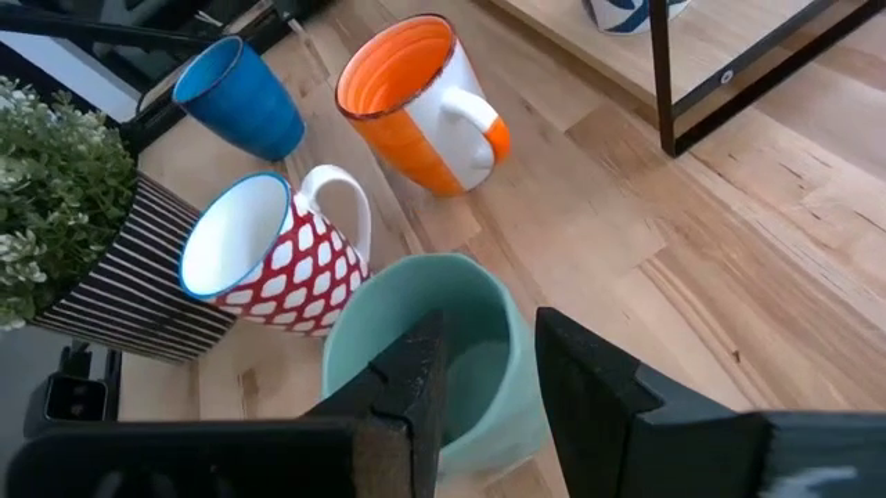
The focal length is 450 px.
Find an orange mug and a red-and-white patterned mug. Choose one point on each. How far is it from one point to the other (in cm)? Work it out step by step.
Orange mug: at (410, 101), depth: about 25.0 cm
Red-and-white patterned mug: at (272, 264), depth: about 23.9 cm
Gap across the image: about 11.7 cm
Depth gap = 25.0 - 23.9 = 1.1 cm
Total distance = sqrt(gap across the image^2 + depth gap^2) = sqrt(11.7^2 + 1.1^2) = 11.8 cm
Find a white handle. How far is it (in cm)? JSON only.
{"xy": [327, 173], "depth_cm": 26.8}
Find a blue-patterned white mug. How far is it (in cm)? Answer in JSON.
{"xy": [613, 22], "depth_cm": 27.7}
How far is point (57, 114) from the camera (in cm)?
28.5
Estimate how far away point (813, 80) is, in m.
0.26
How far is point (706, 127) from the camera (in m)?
0.28
